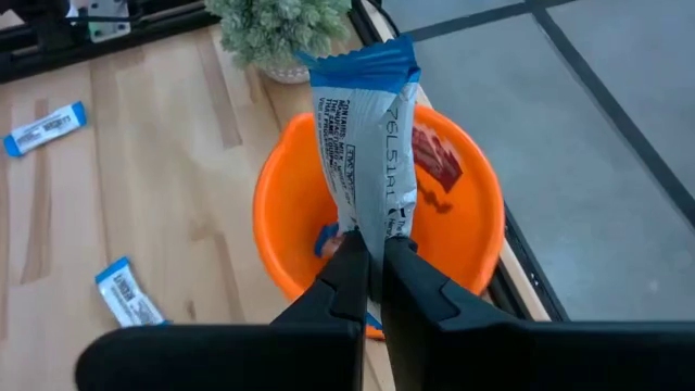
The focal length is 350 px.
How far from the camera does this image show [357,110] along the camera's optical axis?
0.091m

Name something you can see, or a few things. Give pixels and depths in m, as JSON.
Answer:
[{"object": "blue-and-white candy bar", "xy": [367, 120], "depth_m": 0.089}]

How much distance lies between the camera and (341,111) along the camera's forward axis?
95mm

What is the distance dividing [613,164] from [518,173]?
1.212ft

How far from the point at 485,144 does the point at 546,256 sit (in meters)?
0.462

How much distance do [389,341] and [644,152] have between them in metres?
1.711

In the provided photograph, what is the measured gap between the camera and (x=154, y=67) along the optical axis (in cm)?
46.6

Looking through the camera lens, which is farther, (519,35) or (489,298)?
(519,35)

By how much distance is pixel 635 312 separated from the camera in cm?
112.0

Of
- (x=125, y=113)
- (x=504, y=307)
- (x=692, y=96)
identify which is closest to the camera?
(x=504, y=307)

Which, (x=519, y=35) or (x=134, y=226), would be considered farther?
(x=519, y=35)

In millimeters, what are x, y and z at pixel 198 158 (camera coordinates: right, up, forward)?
(-171, 40, 411)

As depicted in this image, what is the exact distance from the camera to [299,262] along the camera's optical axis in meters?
0.281

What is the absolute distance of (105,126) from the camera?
43.2cm

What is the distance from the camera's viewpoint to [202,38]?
1.590ft

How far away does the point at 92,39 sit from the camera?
0.460 m

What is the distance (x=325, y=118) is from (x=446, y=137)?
0.613ft

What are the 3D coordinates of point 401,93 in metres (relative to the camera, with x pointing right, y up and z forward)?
(0.014, 0.024, 0.087)
